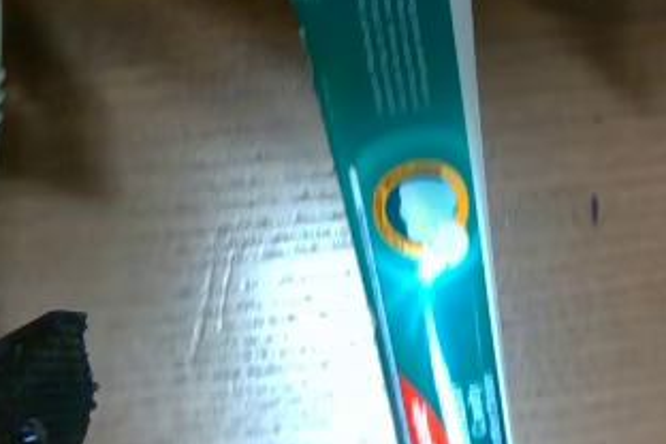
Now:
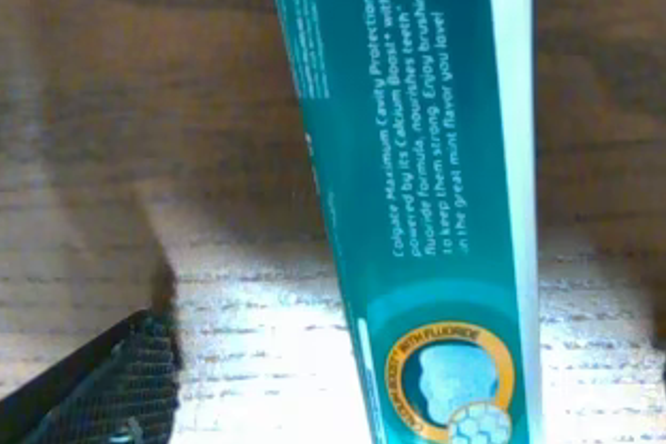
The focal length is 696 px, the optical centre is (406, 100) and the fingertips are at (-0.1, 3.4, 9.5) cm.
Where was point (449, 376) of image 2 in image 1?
[421, 204]
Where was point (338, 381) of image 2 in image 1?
[326, 238]
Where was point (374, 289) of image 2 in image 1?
[361, 140]
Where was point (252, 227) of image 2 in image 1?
[254, 118]
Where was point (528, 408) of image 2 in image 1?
[480, 225]
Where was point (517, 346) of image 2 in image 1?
[470, 178]
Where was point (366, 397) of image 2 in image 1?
[355, 233]
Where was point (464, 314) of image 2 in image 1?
[431, 153]
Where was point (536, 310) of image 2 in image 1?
[482, 150]
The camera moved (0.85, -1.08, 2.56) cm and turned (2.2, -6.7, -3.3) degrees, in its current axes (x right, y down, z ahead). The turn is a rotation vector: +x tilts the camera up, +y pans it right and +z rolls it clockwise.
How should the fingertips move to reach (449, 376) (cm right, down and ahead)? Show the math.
Match in image 1: (421, 204)
Lens distortion: small
With the camera's turn undone = (421, 204) rotated by (-2.2, 6.7, 3.3) degrees = (496, 236)
Disparity in y = 236 - 376 = -140 px
Pixels from centre = 236 - 100 = 136 px
Depth = (focal length × move down - pixels from centre × move ahead) / disparity = (696 × (-1.08) - 136 × 2.56) / (-140) = (-751.68 - 348.16) / (-140) = -1099.84 / (-140) = 7.9 cm
Right of the camera = (x - centre x) × depth / focal length = (449 - 406) × 7.9 / 696 = 0.5 cm
Down from the camera = (y - centre y) × depth / focal length = (376 - 100) × 7.9 / 696 = 3.1 cm
From the fingertips = (right, down, depth) - fingertips = (0.5, 3.1, 7.9) - (-0.1, 3.4, 9.5) = (0.6, -0.3, -1.6) cm
Would the fingertips close on that exact spot? yes
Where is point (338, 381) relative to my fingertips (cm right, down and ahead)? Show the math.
Match in image 1: (326, 238)
Lens distortion: small
With the camera's turn undone = (326, 238) rotated by (-2.2, 6.7, 3.3) degrees = (399, 262)
Disparity in y = 262 - 381 = -119 px
Pixels from centre = 262 - 100 = 162 px
Depth = (focal length × move down - pixels from centre × move ahead) / disparity = (696 × (-1.08) - 162 × 2.56) / (-119) = (-751.68 - 414.72) / (-119) = -1166.4 / (-119) = 9.8 cm
Right of the camera = (x - centre x) × depth / focal length = (338 - 406) × 9.8 / 696 = -1.0 cm
Down from the camera = (y - centre y) × depth / focal length = (381 - 100) × 9.8 / 696 = 4.0 cm
From the fingertips = (right, down, depth) - fingertips = (-1.0, 4.0, 9.8) - (-0.1, 3.4, 9.5) = (-0.9, 0.6, 0.3) cm
Would the fingertips close on that exact spot? yes
